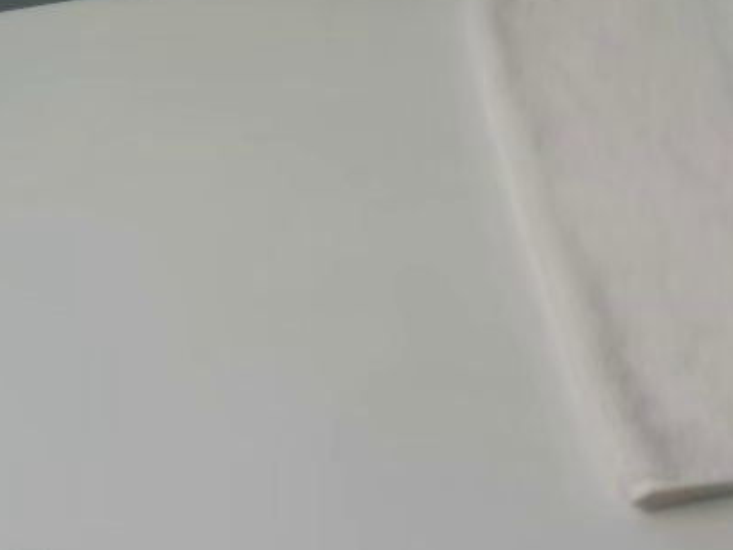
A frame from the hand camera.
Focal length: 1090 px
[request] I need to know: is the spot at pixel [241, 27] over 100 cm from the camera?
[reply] No.
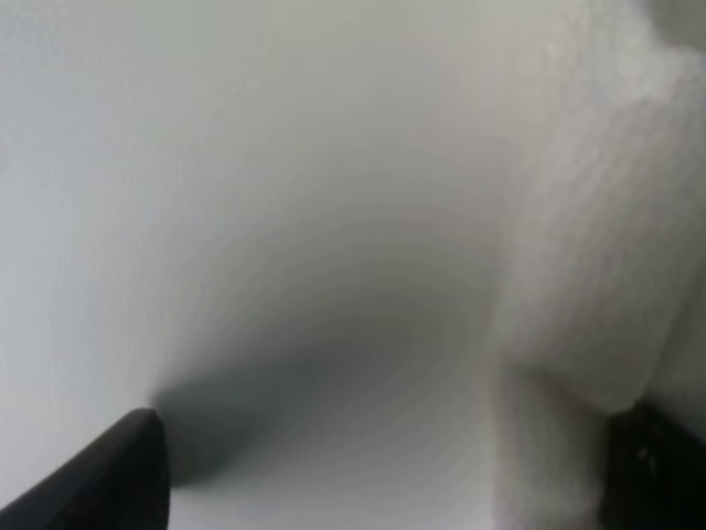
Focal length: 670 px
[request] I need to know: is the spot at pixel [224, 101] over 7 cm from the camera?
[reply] Yes.
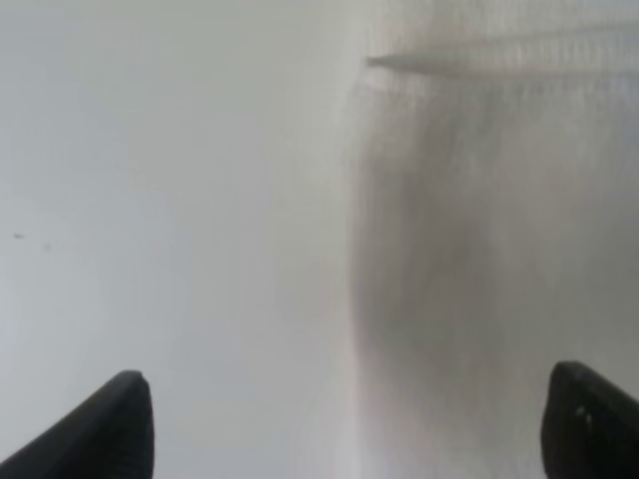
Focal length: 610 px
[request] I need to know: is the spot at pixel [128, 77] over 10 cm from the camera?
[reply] Yes.
